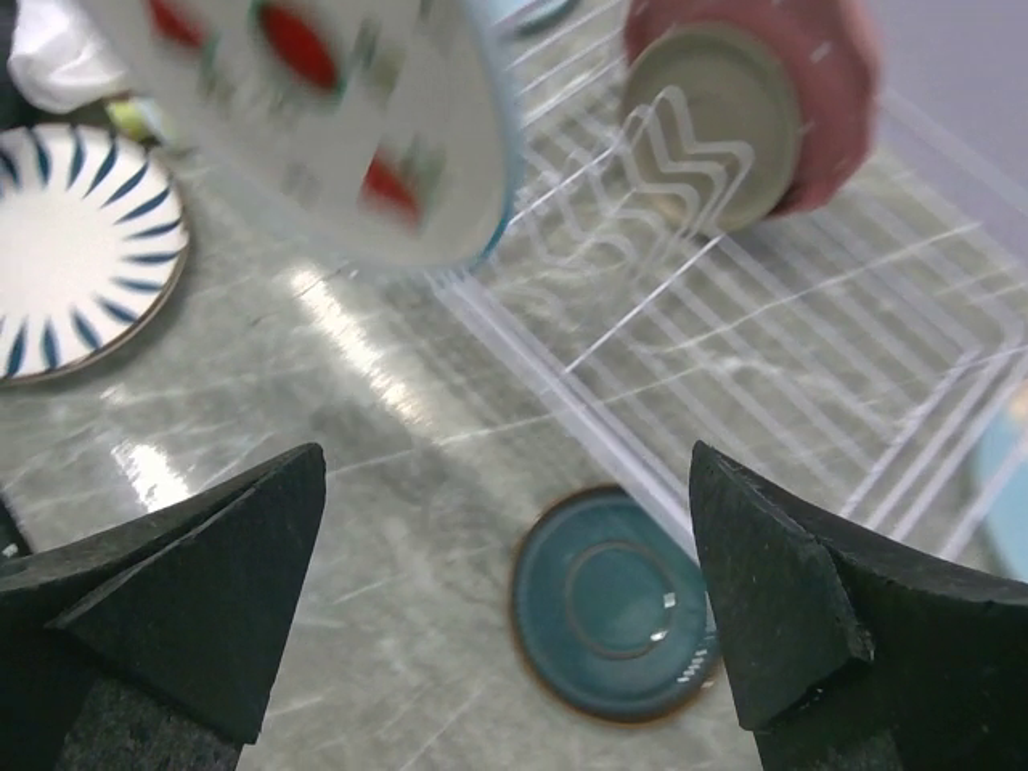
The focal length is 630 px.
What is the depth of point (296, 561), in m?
0.131
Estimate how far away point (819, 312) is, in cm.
48.6
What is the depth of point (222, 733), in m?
0.100
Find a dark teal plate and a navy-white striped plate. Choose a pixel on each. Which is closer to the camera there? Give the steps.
Dark teal plate: at (612, 619), depth ≈ 38.6 cm
Navy-white striped plate: at (93, 233), depth ≈ 44.3 cm
Comparison: 38.6 < 44.3
Closer to the camera: dark teal plate
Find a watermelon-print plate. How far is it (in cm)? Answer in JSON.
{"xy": [365, 113], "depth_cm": 22.4}
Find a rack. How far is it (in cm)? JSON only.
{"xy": [840, 346], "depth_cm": 47.7}
